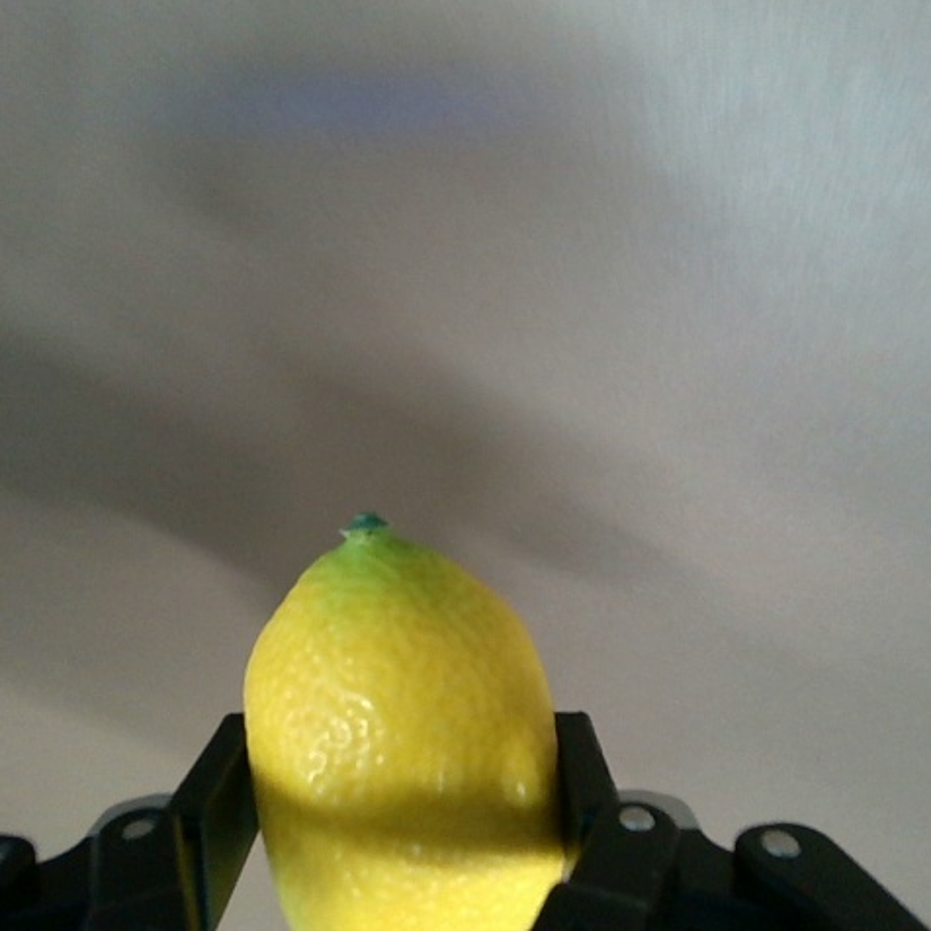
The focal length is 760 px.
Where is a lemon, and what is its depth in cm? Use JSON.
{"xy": [399, 707], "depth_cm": 12.4}
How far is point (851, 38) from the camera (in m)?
0.15
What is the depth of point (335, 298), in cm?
18.9
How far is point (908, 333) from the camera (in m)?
0.17
